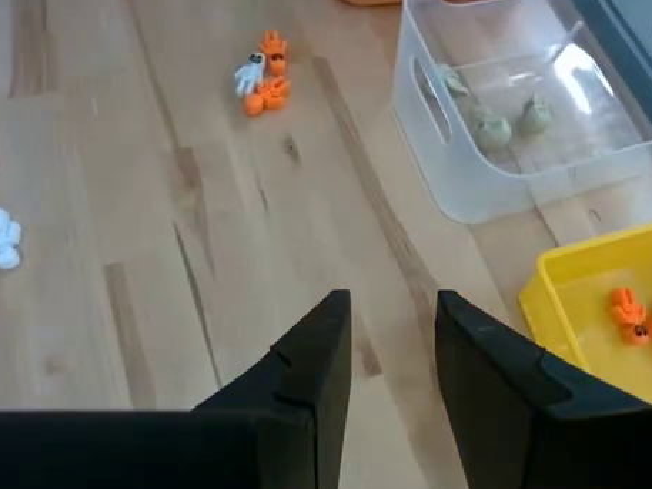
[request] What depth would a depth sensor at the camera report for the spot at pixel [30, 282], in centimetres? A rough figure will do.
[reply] 27
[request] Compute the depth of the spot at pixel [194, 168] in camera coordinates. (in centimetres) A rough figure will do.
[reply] 30
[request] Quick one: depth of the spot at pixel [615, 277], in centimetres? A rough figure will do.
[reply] 29
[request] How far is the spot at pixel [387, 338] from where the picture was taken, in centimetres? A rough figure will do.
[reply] 27
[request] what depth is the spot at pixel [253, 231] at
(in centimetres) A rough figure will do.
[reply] 29
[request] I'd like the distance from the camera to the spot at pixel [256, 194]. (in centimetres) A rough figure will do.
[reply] 30
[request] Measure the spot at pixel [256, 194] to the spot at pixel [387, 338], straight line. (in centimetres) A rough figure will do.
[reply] 12
